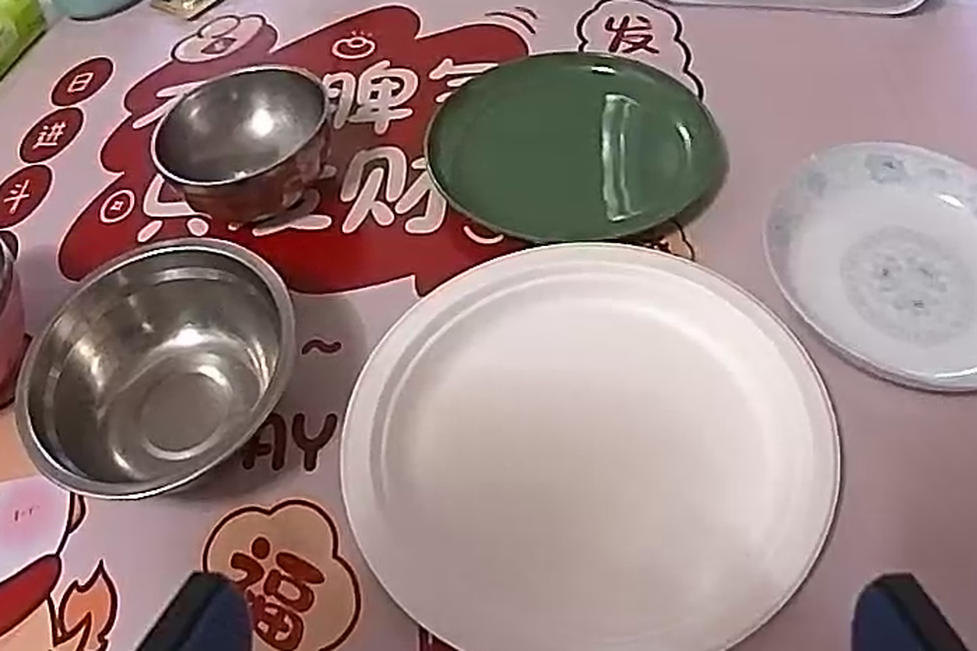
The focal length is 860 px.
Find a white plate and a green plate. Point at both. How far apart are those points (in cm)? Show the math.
White plate: at (590, 460), depth ≈ 39.7 cm
Green plate: at (551, 144), depth ≈ 52.0 cm
Offset across the image ≈ 17.9 cm
Depth offset = 52.0 − 39.7 = 12.3 cm
Total distance = √(offset across the image² + depth offset²) = √(17.9² + 12.3²) = 21.7 cm
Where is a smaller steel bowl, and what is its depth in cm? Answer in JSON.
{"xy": [241, 144], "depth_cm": 49.3}
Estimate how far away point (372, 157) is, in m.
0.528
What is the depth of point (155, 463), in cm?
39.9
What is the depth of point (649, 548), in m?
0.369
